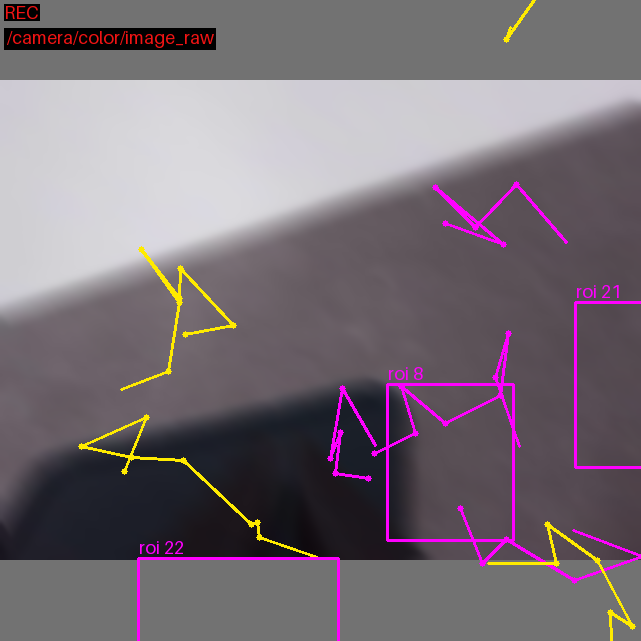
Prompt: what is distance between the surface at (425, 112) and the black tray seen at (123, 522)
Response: approx 491 mm

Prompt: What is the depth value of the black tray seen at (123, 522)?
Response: It's 424 mm away.

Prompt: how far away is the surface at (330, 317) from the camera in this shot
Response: Looks like 560 mm.

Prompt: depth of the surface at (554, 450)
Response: 365 mm from the camera.

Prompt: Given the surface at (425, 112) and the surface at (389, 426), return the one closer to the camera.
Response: Looks like the surface at (389, 426).

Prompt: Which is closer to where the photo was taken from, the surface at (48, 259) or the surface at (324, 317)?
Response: The surface at (324, 317) is the nearer one.

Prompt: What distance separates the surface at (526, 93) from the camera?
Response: 699 mm.

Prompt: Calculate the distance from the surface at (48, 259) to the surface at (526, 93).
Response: The distance is about 557 mm.

